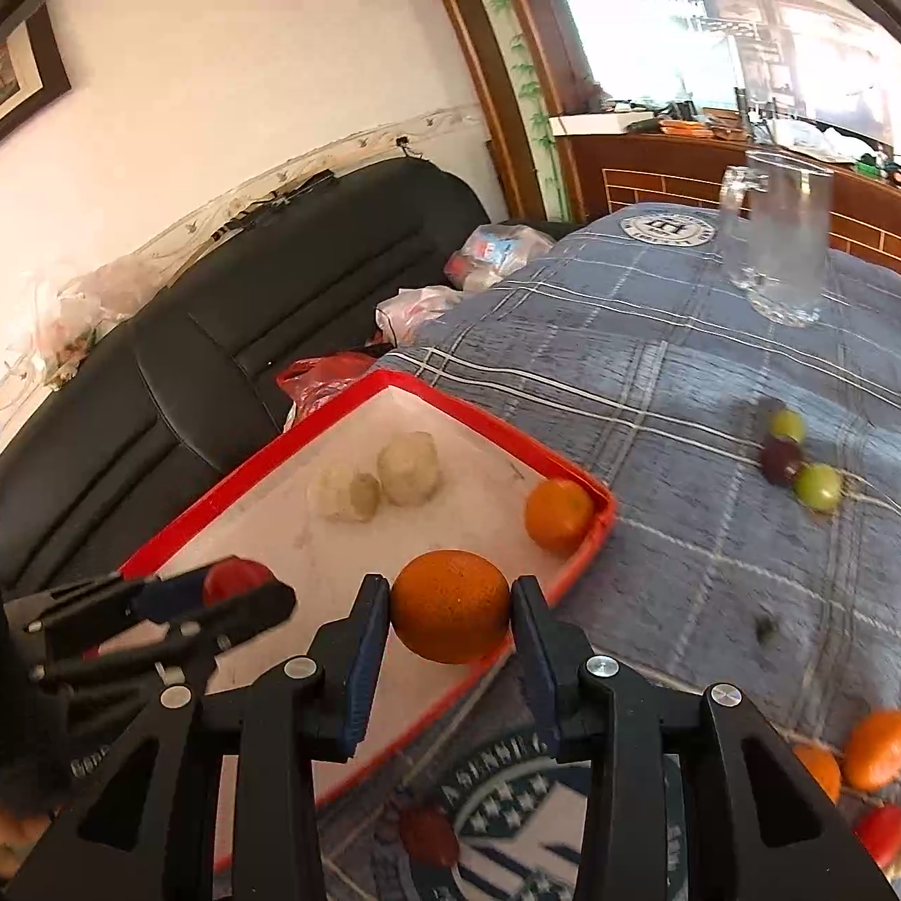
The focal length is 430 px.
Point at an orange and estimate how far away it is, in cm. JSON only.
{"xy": [452, 605], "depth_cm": 10.9}
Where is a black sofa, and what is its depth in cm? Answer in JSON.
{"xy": [263, 292], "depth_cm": 84.8}
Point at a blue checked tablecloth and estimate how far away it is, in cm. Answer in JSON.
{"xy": [679, 389], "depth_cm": 24.9}
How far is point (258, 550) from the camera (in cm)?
25.1
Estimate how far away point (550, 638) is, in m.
0.09
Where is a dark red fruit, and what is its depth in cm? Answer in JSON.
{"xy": [430, 836], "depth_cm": 12.3}
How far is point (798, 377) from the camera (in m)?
0.23
